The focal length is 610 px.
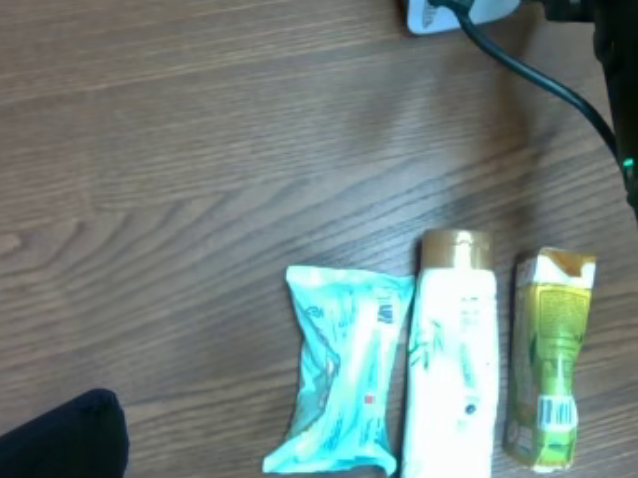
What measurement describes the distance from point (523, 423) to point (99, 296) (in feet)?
0.929

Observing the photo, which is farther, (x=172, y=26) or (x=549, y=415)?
(x=172, y=26)

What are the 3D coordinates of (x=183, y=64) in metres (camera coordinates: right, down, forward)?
(-0.094, -0.125, 0.449)

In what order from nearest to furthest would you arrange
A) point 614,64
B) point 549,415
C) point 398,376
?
1. point 614,64
2. point 549,415
3. point 398,376

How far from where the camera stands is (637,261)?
412mm

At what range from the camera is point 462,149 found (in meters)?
0.431

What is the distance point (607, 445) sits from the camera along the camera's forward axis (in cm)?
39.5

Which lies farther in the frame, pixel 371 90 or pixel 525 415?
pixel 371 90

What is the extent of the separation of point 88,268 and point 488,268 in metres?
0.260

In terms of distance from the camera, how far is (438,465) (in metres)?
0.357

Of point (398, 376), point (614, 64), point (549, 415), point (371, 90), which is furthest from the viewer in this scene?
point (371, 90)

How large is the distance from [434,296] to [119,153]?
23.5 centimetres

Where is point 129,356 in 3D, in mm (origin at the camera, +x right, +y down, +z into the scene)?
(-118, 74, 418)

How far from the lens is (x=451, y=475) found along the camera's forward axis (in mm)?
356

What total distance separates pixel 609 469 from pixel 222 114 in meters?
0.366

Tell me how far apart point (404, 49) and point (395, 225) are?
5.32 inches

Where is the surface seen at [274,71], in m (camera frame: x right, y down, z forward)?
(-0.031, -0.121, 0.445)

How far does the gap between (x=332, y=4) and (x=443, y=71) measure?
98 millimetres

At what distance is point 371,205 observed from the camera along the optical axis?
16.81 inches

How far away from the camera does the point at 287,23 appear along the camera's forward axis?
45.1 cm

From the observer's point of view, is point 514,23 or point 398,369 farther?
point 514,23

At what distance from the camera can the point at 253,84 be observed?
0.444m

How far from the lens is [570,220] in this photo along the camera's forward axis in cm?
41.9
